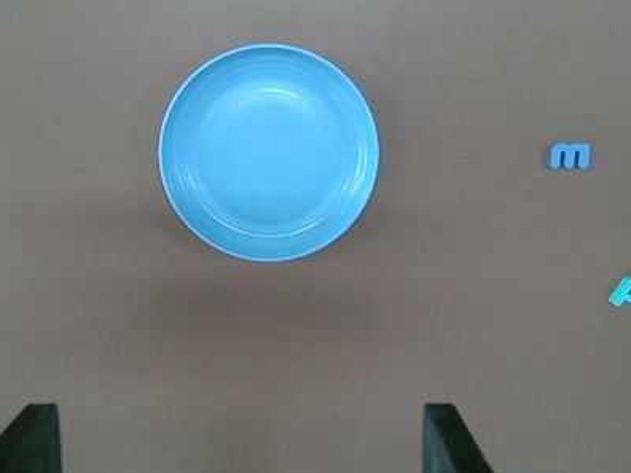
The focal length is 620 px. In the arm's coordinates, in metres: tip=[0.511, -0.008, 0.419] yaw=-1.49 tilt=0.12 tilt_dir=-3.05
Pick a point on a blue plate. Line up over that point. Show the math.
Blue plate: pixel (268, 132)
Where the gripper would land: (270, 156)
Error right in the image ≈ -0.001 m
Error up in the image ≈ 0.022 m
Image right, in the arm's axes = (cos(yaw), sin(yaw)) = (cos(-1.49), sin(-1.49)) = (0.081, -0.997)
Image up, in the arm's axes = (-sin(yaw), cos(yaw)) = (0.997, 0.081)
Move = error right * image right + error up * image up = -0.001 * (0.081, -0.997) + 0.022 * (0.997, 0.081) = (0.022, 0.003) m
New position = tip + move = (0.511, -0.008) + (0.022, 0.003) = (0.533, -0.005) m
Distance to move = sqrt(0.022^2 + 0.003^2) = 0.022 m
Already lined up (within 0.02 m)? 0.022 >= 0.02, so no
